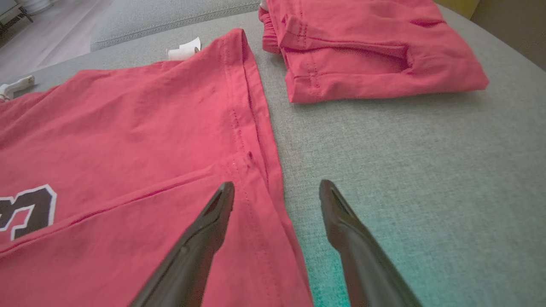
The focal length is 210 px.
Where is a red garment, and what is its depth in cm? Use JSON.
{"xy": [368, 48], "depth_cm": 14.7}
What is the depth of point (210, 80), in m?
0.175
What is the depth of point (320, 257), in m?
0.107
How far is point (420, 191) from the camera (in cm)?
11.9
